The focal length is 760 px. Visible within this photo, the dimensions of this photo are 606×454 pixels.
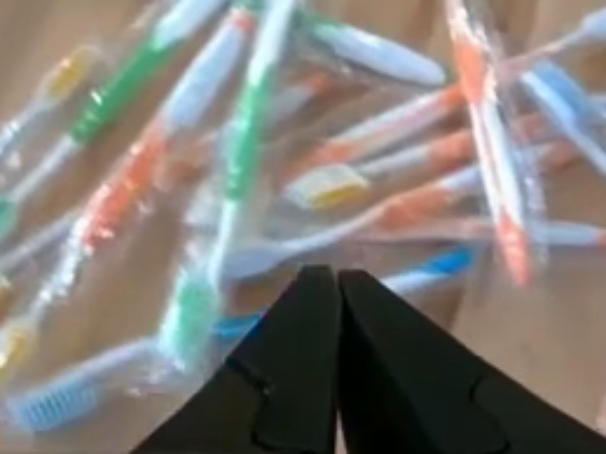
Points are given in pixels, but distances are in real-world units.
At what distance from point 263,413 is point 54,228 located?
0.784ft

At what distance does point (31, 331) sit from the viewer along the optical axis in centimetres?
27.6

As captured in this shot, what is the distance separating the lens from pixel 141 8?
12.77 inches

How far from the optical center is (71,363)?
0.277 meters

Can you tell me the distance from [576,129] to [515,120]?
0.025 meters

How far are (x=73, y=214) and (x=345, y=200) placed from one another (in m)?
0.106

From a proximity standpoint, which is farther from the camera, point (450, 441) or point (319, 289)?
point (319, 289)

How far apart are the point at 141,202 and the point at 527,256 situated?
0.150 metres

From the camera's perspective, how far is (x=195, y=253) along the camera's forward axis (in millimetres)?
275

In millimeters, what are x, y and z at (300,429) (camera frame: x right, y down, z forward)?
(0, 17, 64)

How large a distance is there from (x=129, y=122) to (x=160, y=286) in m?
0.068

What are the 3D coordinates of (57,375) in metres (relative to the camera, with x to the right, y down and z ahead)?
(-0.090, 0.054, 0.275)

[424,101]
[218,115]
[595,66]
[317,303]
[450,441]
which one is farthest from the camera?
[595,66]

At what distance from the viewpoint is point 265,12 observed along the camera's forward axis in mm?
317

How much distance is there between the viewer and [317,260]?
29.2cm

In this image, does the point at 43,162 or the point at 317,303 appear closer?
the point at 317,303

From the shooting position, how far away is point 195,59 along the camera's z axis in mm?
312

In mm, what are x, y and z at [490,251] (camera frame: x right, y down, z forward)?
(76, 10, 317)

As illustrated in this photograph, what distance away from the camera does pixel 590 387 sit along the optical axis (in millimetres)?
313

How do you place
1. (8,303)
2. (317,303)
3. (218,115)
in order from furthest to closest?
(218,115)
(8,303)
(317,303)

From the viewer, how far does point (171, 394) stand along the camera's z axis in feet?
0.926

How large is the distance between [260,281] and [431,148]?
0.094m
